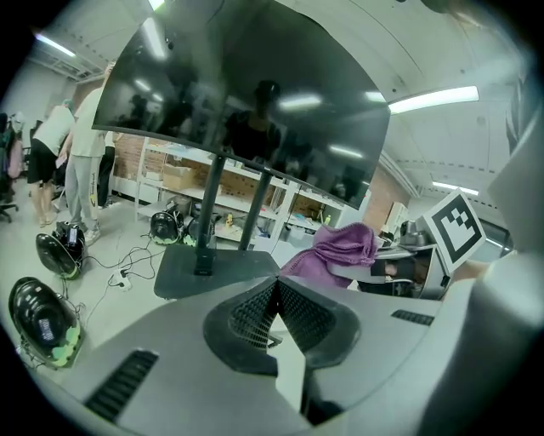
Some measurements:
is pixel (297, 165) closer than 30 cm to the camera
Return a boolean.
False
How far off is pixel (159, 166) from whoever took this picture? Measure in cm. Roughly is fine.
About 170 cm.
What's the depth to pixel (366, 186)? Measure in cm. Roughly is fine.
About 65 cm.
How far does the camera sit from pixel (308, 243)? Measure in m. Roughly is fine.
About 1.97 m.
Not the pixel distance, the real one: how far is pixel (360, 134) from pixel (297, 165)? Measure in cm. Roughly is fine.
About 40 cm.
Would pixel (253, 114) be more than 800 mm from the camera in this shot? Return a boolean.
False
